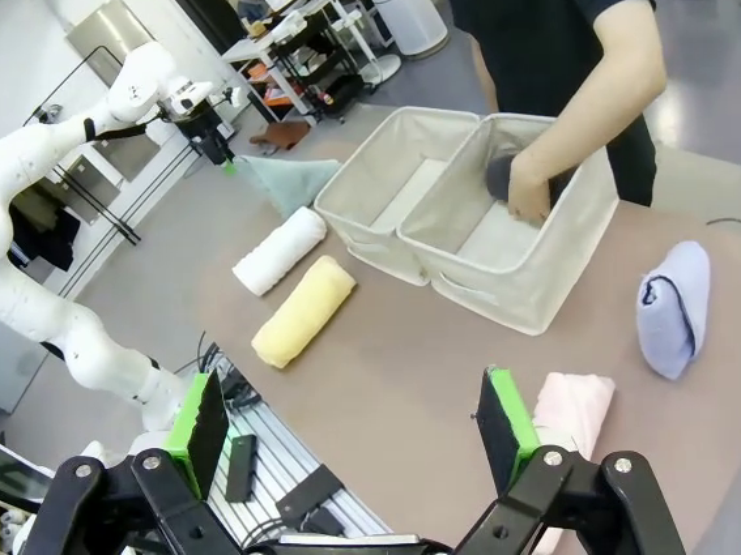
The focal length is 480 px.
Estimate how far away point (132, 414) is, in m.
2.491
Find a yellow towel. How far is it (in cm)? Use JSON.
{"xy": [324, 286], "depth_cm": 82.8}
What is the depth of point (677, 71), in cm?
184.1
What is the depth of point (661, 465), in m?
0.416
